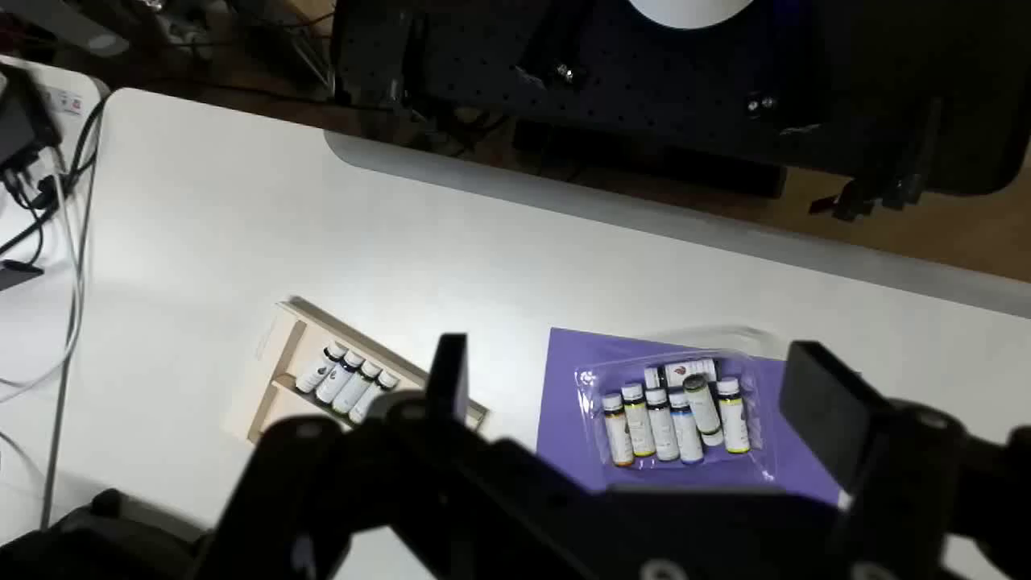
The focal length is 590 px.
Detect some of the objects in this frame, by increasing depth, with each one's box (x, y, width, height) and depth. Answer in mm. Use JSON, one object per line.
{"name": "small white labeled bottle", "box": [681, 374, 42, 72], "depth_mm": 614}
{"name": "small white labeled bottle", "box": [717, 378, 33, 76], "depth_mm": 622}
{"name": "small white labeled bottle", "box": [669, 390, 35, 74], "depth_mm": 630}
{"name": "small white labeled bottle", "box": [645, 389, 35, 73], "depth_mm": 633}
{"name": "small white labeled bottle", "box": [621, 383, 35, 75], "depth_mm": 638}
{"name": "small white labeled bottle", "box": [602, 393, 33, 73], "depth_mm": 646}
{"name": "clear plastic tray", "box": [575, 349, 201, 133], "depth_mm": 668}
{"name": "purple sheet", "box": [537, 329, 302, 175], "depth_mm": 680}
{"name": "small white labeled bottle", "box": [348, 371, 51, 53], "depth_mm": 692}
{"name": "small white labeled bottle", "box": [332, 361, 49, 54], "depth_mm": 697}
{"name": "small white labeled bottle", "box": [295, 342, 51, 51], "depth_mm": 702}
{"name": "small white labeled bottle", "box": [316, 350, 48, 54], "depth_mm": 704}
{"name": "wooden box", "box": [224, 299, 263, 143], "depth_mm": 716}

